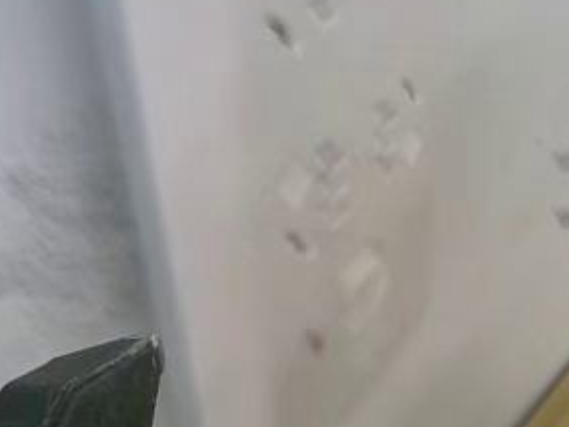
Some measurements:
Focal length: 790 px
[request] What's the straight distance from the spot at pixel (x=271, y=153) over to the spot at pixel (x=293, y=345)? Answer in cm. Number only.
[reply] 4.5
[request] How far is the spot at pixel (x=89, y=415) from me, looking through this camera? Answer in cm. Number only.
[reply] 7.9
[request] How do the spot at pixel (x=77, y=165) and the spot at pixel (x=299, y=373) compare, which is closer to the camera?
[reply] spot at pixel (x=77, y=165)
